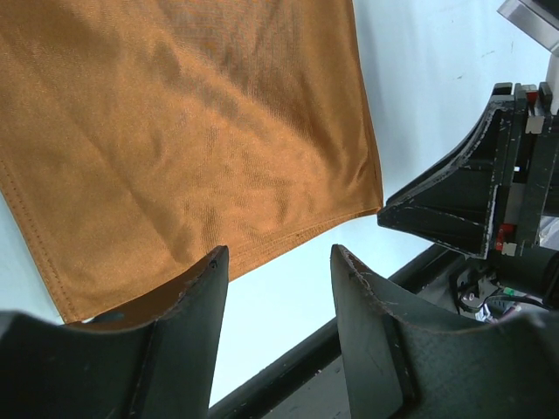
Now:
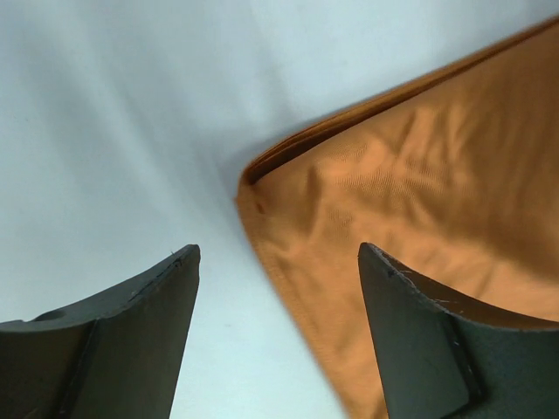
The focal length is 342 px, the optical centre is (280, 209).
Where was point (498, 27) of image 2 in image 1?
out of view
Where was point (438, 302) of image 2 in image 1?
on the gripper
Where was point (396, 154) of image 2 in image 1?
out of view
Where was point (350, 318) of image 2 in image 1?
[109, 141]
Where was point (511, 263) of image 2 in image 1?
[286, 115]
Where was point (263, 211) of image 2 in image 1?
out of view
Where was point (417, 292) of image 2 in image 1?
on the gripper
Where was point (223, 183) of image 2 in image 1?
out of view
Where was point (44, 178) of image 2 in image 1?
out of view
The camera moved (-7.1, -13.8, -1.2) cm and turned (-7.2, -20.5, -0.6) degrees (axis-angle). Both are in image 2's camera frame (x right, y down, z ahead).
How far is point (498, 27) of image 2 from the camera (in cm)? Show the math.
Same point in image 1: out of view, so can't triangulate
Depth ≈ 18.8 cm
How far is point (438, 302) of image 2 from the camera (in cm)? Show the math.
Same point in image 1: it moves with the camera, so can't triangulate
Depth ≈ 8.5 cm
